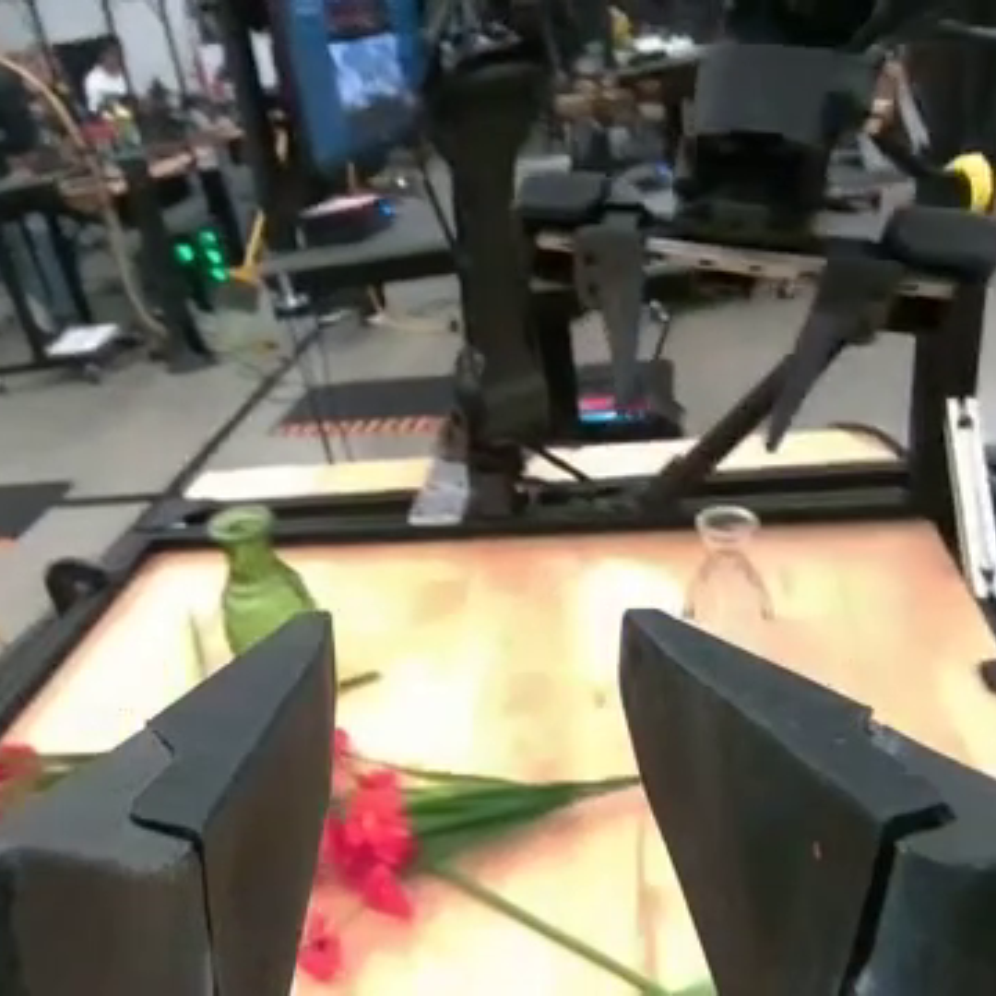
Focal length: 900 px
Find how much the green stem seen at <444, 872> is above or below the end effector axis, per the wrist camera. (in inches) Answer in JSON. Count up as positive.
=> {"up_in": -12.5}
What distance along the pointing axis separates the jaws from the green stem seen at <444, 872> (inches)? Answer in JSON.
=> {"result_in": 12.4}
